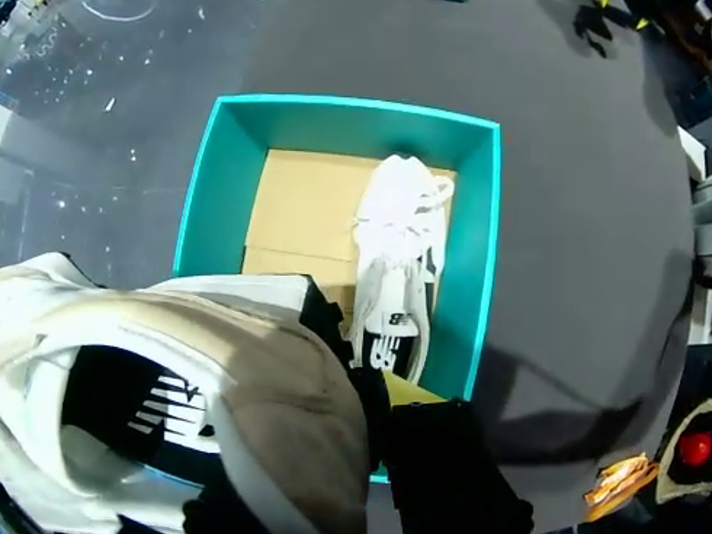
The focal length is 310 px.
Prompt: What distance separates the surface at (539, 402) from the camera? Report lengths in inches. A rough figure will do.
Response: 15 inches

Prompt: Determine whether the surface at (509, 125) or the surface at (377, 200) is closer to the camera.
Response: the surface at (377, 200)

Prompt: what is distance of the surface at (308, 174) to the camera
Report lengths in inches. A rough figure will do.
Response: 16 inches

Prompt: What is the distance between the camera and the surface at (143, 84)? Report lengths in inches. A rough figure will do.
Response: 17 inches

